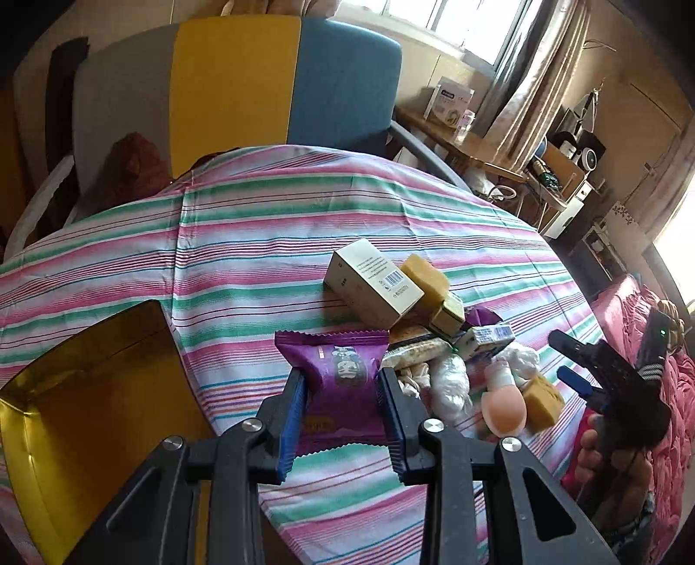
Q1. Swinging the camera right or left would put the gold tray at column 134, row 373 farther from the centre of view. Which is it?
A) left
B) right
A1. B

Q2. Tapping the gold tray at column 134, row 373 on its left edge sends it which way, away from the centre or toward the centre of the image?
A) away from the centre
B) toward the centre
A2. B

